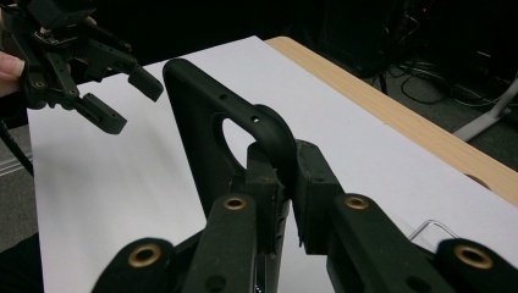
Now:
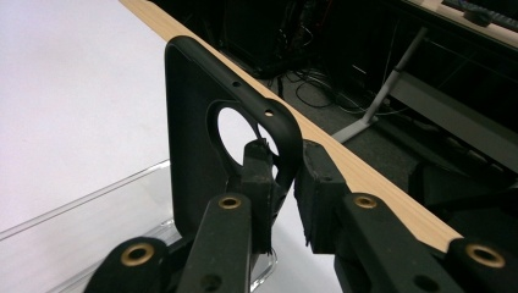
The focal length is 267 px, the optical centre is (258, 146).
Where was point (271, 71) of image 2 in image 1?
[372, 68]
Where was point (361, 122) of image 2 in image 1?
[487, 116]
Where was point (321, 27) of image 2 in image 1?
[430, 12]
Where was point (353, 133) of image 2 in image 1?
[479, 130]
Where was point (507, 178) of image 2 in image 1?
out of view
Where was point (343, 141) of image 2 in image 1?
[468, 139]
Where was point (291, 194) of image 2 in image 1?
[496, 237]
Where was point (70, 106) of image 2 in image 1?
hidden
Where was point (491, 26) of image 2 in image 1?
out of view
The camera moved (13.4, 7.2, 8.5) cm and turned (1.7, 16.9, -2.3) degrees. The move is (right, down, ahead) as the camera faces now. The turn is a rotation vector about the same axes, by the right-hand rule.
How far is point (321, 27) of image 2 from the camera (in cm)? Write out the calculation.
Same point in image 1: (430, 12)
Lens distortion: small
Corrected for the turn = (430, 12) rotated by (-1.7, -16.9, 2.3) degrees = (337, 43)
Disparity in x = 337 − 321 = 16 px
Pixels from centre = 337 − 258 = 79 px
Depth = (focal length × move right − pixels from centre × move ahead) ÷ disparity = (267 × 13.4 − 79 × 8.5) ÷ 16 = (3577.8 − 671.5) ÷ 16 = 2906.3 ÷ 16 = 181.6 cm
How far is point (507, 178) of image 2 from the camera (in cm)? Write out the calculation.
Same point in image 1: out of view, so can't triangulate
Depth by eye ≈ 149.1 cm
